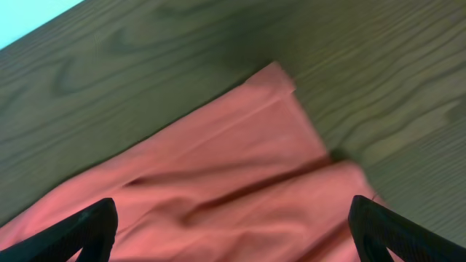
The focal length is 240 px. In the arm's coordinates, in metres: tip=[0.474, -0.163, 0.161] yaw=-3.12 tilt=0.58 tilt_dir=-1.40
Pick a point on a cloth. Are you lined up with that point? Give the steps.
Cloth: pixel (230, 190)
Spot straight below the gripper: (246, 183)
Gap right in the picture ≈ -0.017 m
Gap up in the picture ≈ -0.008 m
Picture right, in the arm's axes = (cos(yaw), sin(yaw)) = (cos(-3.12), sin(-3.12)) = (-1.000, -0.022)
Picture up, in the arm's axes = (-sin(yaw), cos(yaw)) = (0.022, -1.000)
Move = gap right × picture right + gap up × picture up = -0.017 × (-1.000, -0.022) + (-0.008) × (0.022, -1.000) = (0.017, 0.008) m
Target = tip + move = (0.474, -0.163) + (0.017, 0.008) = (0.491, -0.155) m
Length of the move = √(0.017² + 0.008²) = 0.019 m
Lined up (within 0.02 m)? 0.019 < 0.02, so yes
